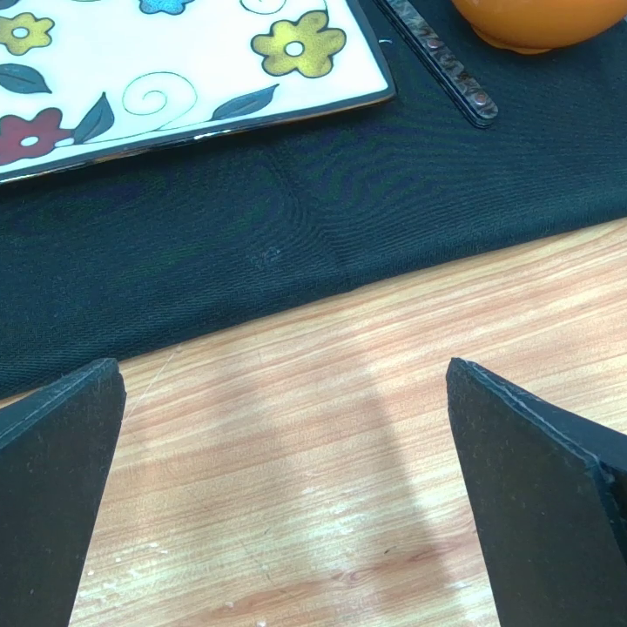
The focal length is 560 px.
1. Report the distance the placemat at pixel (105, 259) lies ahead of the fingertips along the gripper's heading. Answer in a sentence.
The along-axis distance from the fingertips to the placemat at pixel (105, 259) works out to 8.4 cm.
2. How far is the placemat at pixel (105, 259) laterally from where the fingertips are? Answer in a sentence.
Compared with the fingertips, the placemat at pixel (105, 259) sits off to the side by 7.5 cm to the left.
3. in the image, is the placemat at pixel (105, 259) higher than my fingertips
Yes.
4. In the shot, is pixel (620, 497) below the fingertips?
Yes.
